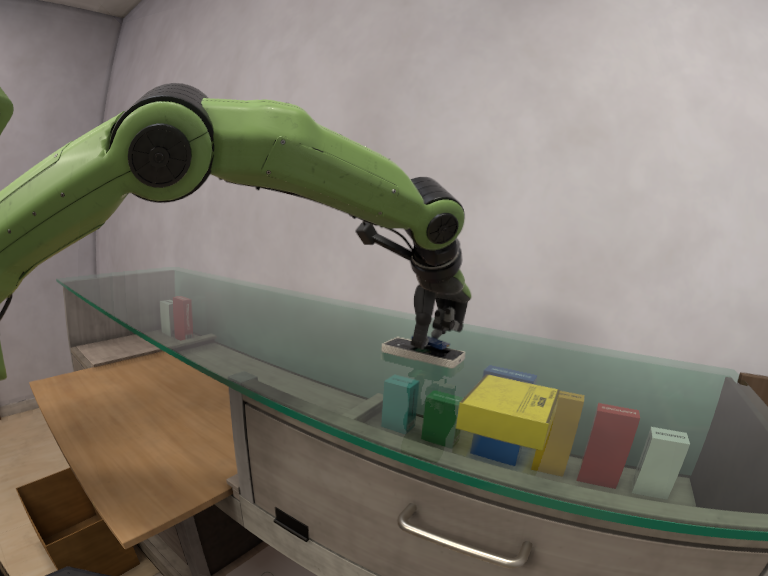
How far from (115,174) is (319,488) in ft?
1.274

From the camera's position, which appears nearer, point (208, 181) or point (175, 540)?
point (175, 540)

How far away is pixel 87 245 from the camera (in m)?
2.004

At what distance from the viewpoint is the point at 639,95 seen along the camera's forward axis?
587 mm

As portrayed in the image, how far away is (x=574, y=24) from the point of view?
2.050 feet

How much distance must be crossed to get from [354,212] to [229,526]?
86.8 cm

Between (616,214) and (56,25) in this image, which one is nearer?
(616,214)

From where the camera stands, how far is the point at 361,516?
1.258ft

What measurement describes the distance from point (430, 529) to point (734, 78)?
0.930 m

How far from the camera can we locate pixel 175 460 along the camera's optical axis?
0.565 m

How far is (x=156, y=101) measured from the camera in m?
0.237

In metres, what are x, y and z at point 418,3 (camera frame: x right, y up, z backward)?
(0.087, 0.715, -0.798)

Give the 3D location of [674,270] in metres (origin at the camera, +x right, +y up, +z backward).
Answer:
(0.554, 0.033, -0.600)

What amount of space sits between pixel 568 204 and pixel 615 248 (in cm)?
12.7

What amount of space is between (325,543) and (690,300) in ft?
2.451

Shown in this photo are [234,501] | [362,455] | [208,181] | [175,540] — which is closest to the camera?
[362,455]

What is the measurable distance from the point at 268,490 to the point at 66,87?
2.646 m

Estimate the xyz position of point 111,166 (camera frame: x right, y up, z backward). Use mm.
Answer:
(-215, 96, -245)

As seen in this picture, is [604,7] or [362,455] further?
[604,7]

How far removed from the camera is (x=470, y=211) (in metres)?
0.809

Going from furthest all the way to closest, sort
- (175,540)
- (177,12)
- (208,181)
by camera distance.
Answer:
(177,12), (208,181), (175,540)

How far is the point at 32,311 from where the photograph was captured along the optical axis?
170.6 centimetres

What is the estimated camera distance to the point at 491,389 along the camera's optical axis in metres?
0.395
